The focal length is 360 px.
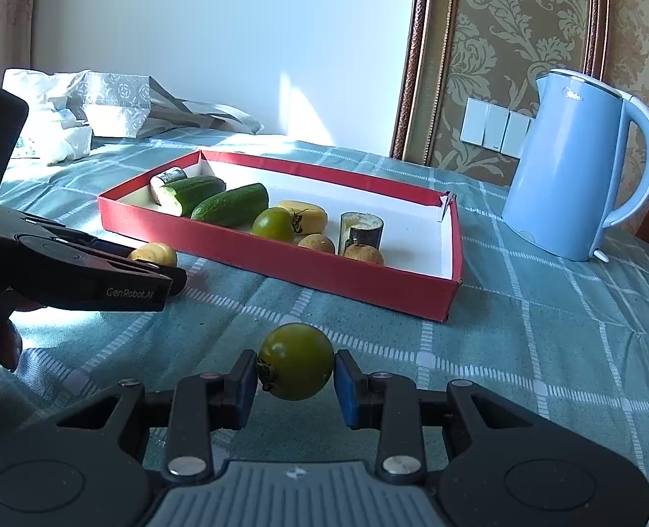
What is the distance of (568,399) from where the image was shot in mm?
200

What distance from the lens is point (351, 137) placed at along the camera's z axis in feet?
2.579

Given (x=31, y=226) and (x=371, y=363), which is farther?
(x=371, y=363)

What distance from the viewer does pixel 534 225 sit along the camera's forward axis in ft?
1.350

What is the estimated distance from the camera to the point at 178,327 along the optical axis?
0.215 meters

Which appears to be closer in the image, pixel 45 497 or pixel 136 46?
pixel 45 497

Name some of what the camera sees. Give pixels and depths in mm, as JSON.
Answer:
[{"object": "green tomato", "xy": [296, 361], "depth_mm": 130}]

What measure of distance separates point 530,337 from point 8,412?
356mm

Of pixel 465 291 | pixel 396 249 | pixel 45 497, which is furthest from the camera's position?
pixel 396 249

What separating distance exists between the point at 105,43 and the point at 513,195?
1.105m

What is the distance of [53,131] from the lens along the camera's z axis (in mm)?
427

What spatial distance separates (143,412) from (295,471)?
44 mm

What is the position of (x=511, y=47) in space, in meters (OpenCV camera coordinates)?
(0.369, -0.414, 0.547)

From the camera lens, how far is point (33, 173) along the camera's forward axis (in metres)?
0.417

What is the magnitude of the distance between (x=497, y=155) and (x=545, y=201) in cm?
30.2

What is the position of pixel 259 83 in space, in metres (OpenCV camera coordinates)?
(-0.147, -0.426, 0.782)

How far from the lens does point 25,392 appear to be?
0.143 metres

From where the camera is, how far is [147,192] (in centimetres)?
35.3
